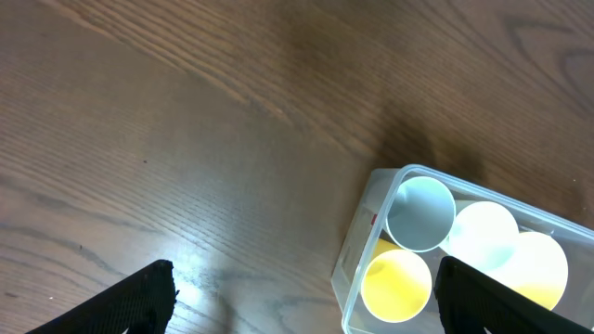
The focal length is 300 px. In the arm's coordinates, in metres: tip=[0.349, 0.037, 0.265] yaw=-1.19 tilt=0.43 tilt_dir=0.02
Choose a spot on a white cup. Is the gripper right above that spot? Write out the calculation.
White cup: pixel (421, 213)
Where the gripper would land: (262, 182)
Error right in the image ≈ 0.185 m
Error up in the image ≈ -0.034 m
Image right, in the arm's axes = (cos(yaw), sin(yaw)) = (cos(-1.19), sin(-1.19)) = (0.372, -0.928)
Image up, in the arm's axes = (-sin(yaw), cos(yaw)) = (0.928, 0.372)
Move = error right × image right + error up × image up = 0.185 × (0.372, -0.928) + (-0.034) × (0.928, 0.372) = (0.037, -0.184) m
New position = tip + move = (0.349, 0.037) + (0.037, -0.184) = (0.386, -0.147) m
Distance to move = √(0.037² + (-0.184)²) = 0.188 m
Lined up (within 0.02 m)? 0.188 ≥ 0.02, so no
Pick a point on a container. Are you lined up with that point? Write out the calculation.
Container: pixel (574, 237)
Where the gripper would land: (262, 182)
Error right in the image ≈ 0.337 m
Error up in the image ≈ -0.053 m
Image right, in the arm's axes = (cos(yaw), sin(yaw)) = (cos(-1.19), sin(-1.19)) = (0.372, -0.928)
Image up, in the arm's axes = (-sin(yaw), cos(yaw)) = (0.928, 0.372)
Move = error right × image right + error up × image up = 0.337 × (0.372, -0.928) + (-0.053) × (0.928, 0.372) = (0.076, -0.332) m
New position = tip + move = (0.349, 0.037) + (0.076, -0.332) = (0.425, -0.295) m
Distance to move = √(0.076² + (-0.332)²) = 0.341 m
Lined up (within 0.02 m)? 0.341 ≥ 0.02, so no
